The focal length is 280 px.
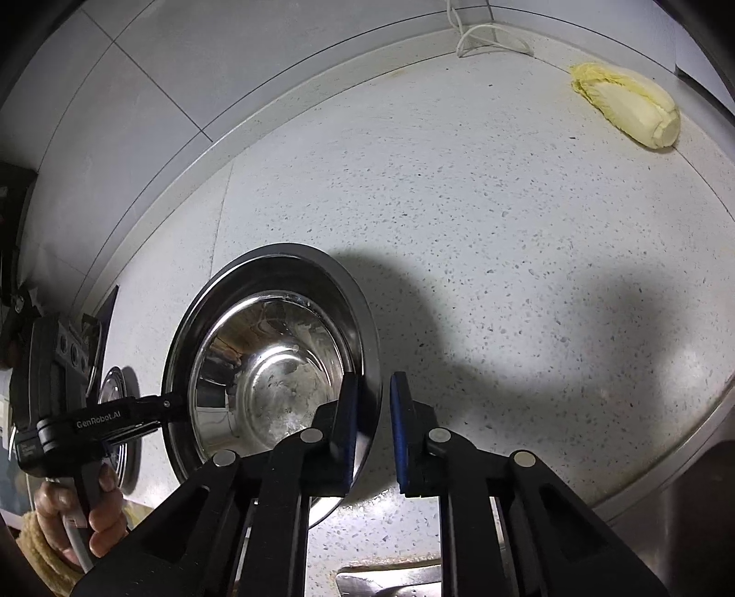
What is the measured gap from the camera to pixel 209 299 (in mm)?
186

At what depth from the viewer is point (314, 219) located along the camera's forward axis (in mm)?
265

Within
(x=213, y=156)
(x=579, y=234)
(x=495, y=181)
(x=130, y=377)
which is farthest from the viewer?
(x=213, y=156)

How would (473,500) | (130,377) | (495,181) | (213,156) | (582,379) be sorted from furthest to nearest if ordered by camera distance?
1. (213,156)
2. (130,377)
3. (495,181)
4. (582,379)
5. (473,500)

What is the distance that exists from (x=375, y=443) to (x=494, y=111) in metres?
0.339

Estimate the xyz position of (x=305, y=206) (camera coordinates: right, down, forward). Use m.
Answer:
(-0.062, -0.107, 0.280)

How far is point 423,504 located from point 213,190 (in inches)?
20.84

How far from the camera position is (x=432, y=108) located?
0.272m

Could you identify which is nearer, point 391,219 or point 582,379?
point 582,379

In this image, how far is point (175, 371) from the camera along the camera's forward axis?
0.573 feet

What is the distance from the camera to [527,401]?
136 millimetres

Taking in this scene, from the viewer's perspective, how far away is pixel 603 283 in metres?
0.137

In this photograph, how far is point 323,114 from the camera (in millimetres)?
368

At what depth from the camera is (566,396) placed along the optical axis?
0.127 metres

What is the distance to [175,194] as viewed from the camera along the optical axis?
0.466m

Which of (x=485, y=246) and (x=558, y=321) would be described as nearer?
(x=558, y=321)

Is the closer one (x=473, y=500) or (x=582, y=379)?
(x=473, y=500)

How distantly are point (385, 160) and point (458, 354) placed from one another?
20.5 centimetres

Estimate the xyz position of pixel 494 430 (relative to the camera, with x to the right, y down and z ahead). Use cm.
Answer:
(7.3, 6.8, 13.8)

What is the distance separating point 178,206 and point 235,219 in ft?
0.984

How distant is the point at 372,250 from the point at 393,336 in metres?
0.074

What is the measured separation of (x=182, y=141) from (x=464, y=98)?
49.1 cm

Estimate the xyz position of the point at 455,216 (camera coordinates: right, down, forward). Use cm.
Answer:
(7.0, -7.2, 20.2)
